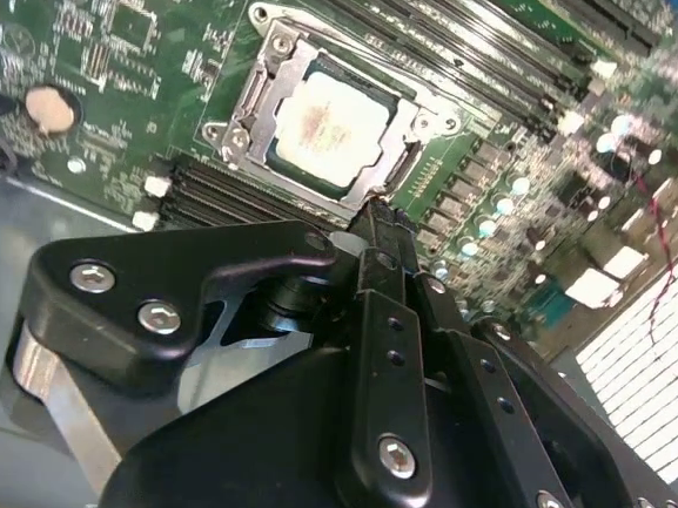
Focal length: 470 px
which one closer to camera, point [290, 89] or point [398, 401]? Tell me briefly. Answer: Point [398, 401], by the look of it.
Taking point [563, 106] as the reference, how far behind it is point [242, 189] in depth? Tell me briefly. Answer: That's about 34 mm.
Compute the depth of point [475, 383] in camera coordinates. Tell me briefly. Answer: I'd say 85 mm.
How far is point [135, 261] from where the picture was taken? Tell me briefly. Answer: It's 78 mm away.
